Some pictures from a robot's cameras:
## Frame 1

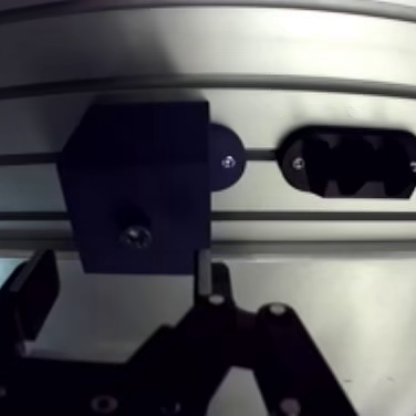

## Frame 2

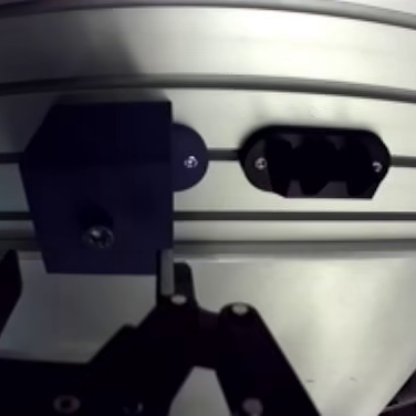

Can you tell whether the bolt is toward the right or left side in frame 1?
left
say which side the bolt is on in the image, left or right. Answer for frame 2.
left
